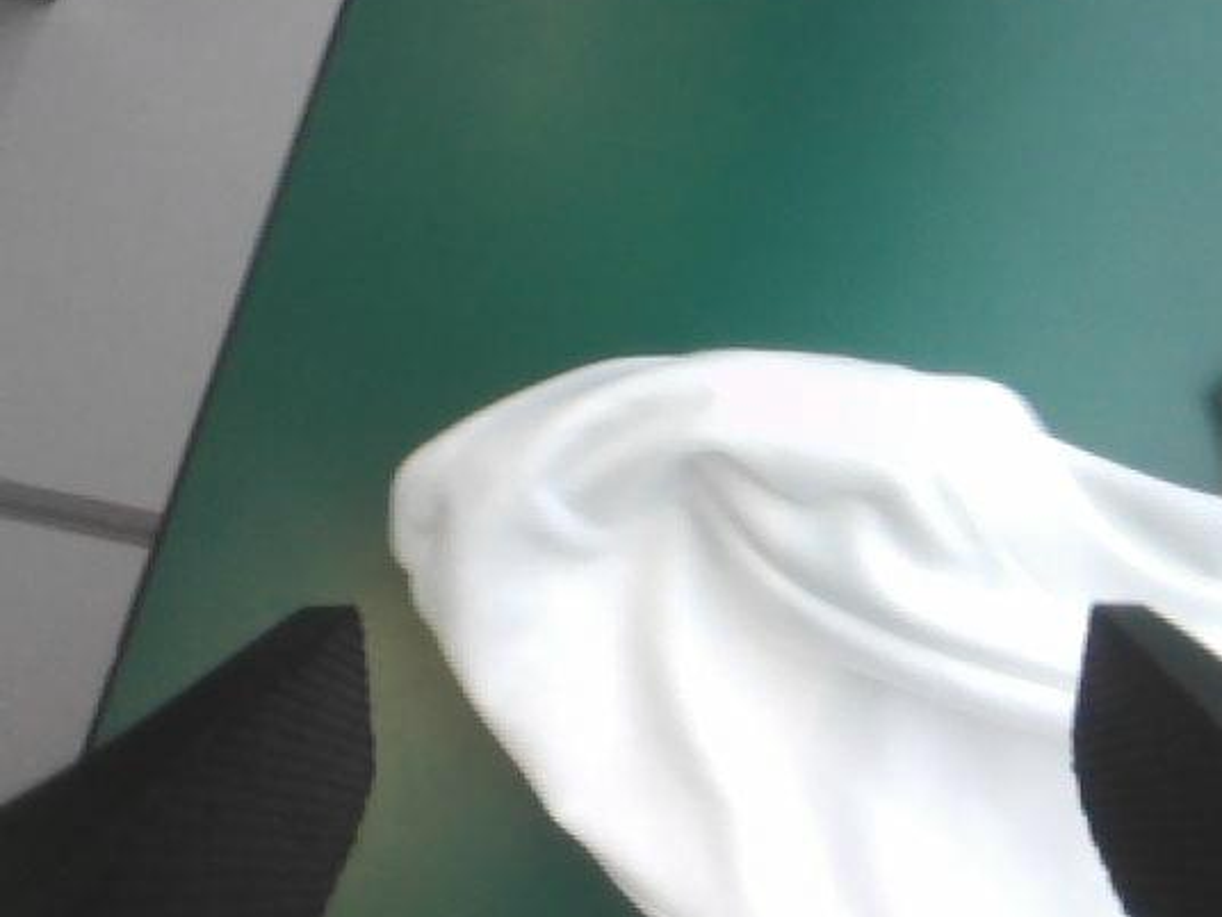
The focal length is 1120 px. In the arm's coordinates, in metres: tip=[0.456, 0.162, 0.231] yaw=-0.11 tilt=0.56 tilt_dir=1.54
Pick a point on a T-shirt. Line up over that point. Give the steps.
T-shirt: at (774, 628)
Spot straight below the gripper: (764, 641)
Gap right in the image ≈ 0.003 m
Gap up in the image ≈ 0.002 m
Image right, in the arm's axes = (cos(yaw), sin(yaw)) = (cos(-0.11), sin(-0.11)) = (0.994, -0.110)
Image up, in the arm's axes = (-sin(yaw), cos(yaw)) = (0.110, 0.994)
Move = gap right * image right + gap up * image up = 0.003 * (0.994, -0.110) + 0.002 * (0.110, 0.994) = (0.003, 0.002) m
New position = tip + move = (0.456, 0.162) + (0.003, 0.002) = (0.459, 0.164) m
Length of the move = sqrt(0.003^2 + 0.002^2) = 0.004 m
Lined up before the move (within 0.02 m)? 0.004 < 0.02, so yes
